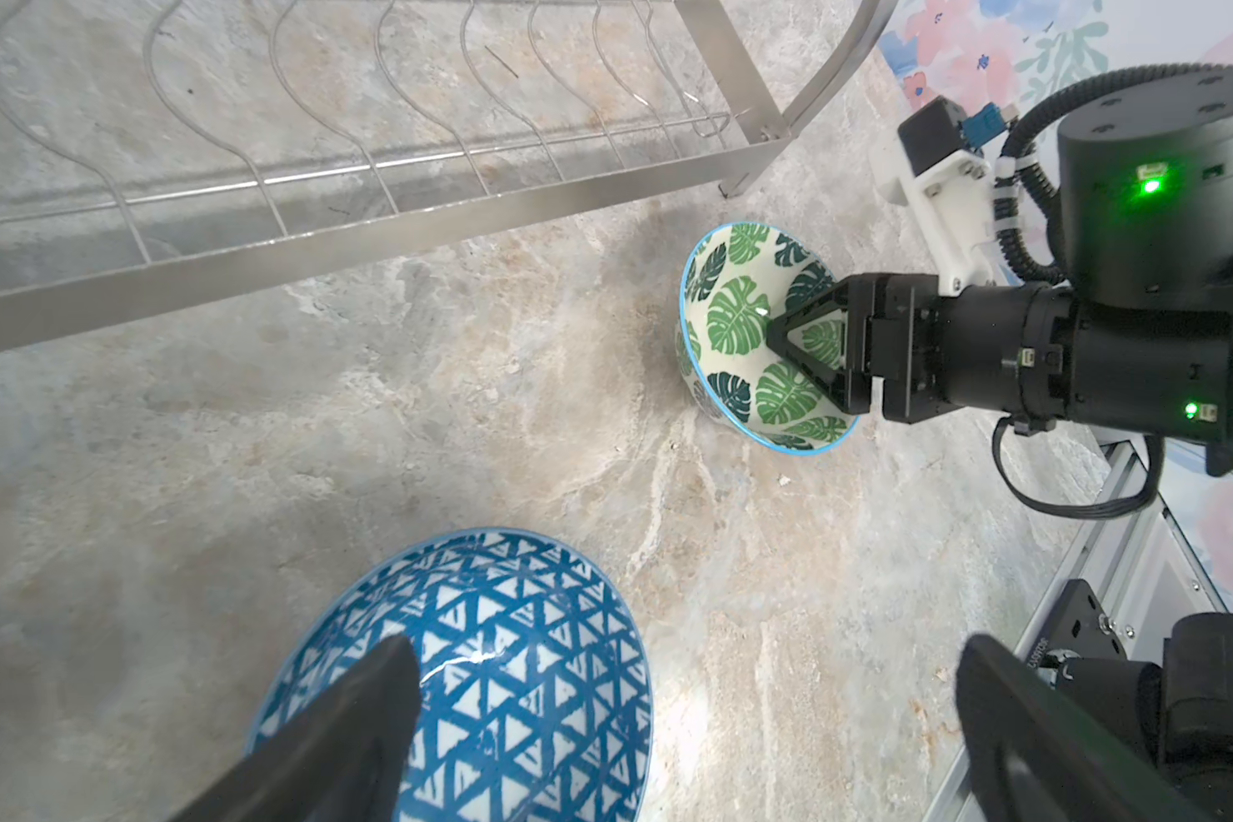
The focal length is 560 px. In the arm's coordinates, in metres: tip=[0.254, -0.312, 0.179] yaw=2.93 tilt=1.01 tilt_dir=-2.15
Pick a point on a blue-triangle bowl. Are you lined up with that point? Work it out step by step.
Blue-triangle bowl: at (514, 653)
Spot straight below the gripper: (487, 649)
Gap right in the image ≈ 0.010 m
Gap up in the image ≈ -0.001 m
Image right, in the arm's axes = (cos(yaw), sin(yaw)) = (cos(2.93), sin(2.93)) = (-0.978, 0.210)
Image up, in the arm's axes = (-sin(yaw), cos(yaw)) = (-0.210, -0.978)
Move = gap right × image right + gap up × image up = 0.010 × (-0.978, 0.210) + (-0.001) × (-0.210, -0.978) = (-0.010, 0.003) m
New position = tip + move = (0.254, -0.312) + (-0.010, 0.003) = (0.244, -0.309) m
Distance to move = √((-0.010)² + 0.003²) = 0.010 m
Lined up (within 0.02 m)? 0.010 < 0.02, so yes
